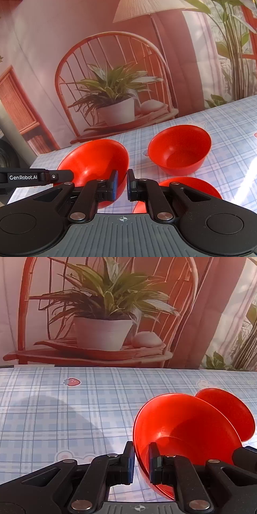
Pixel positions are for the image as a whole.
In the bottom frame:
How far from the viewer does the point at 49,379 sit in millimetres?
351

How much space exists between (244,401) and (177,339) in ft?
0.829

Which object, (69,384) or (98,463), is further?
(69,384)

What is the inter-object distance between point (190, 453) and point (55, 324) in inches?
15.21

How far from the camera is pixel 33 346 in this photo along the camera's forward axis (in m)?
0.443

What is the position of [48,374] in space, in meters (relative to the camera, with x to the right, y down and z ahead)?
(-0.153, -0.022, 0.362)

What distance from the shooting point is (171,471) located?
0.094m

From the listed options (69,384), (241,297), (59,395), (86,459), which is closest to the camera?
(86,459)

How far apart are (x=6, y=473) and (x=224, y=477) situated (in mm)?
248

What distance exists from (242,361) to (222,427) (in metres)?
0.573

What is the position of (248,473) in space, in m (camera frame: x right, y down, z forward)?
(0.054, 0.039, 0.072)

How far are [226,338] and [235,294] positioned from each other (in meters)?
0.153

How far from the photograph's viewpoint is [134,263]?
0.364 metres

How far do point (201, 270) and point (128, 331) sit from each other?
0.239 m

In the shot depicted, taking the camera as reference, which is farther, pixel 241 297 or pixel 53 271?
pixel 241 297

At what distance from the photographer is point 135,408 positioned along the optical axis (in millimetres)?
334

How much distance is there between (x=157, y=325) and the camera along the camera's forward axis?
49.0cm

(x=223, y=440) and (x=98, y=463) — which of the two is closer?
(x=98, y=463)

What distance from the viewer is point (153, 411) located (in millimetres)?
183

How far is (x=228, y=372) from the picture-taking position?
49.6cm

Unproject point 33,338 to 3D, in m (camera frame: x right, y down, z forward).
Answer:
(-0.225, -0.114, 0.429)

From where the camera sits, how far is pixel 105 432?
0.284m

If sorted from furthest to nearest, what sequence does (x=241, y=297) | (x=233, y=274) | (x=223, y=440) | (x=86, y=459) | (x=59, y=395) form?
(x=241, y=297), (x=233, y=274), (x=59, y=395), (x=86, y=459), (x=223, y=440)
